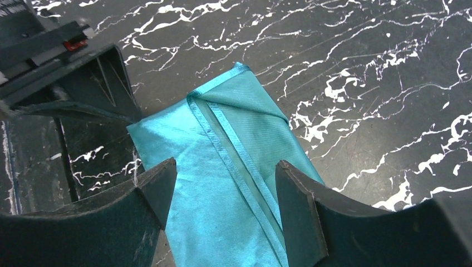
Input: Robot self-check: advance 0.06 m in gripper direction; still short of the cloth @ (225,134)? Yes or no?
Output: yes
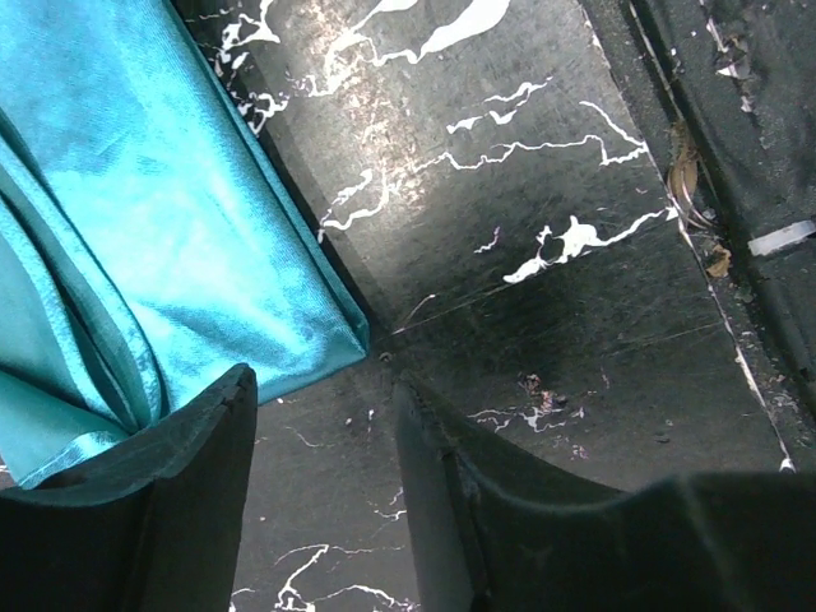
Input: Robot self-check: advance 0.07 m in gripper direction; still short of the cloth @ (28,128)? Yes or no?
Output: yes
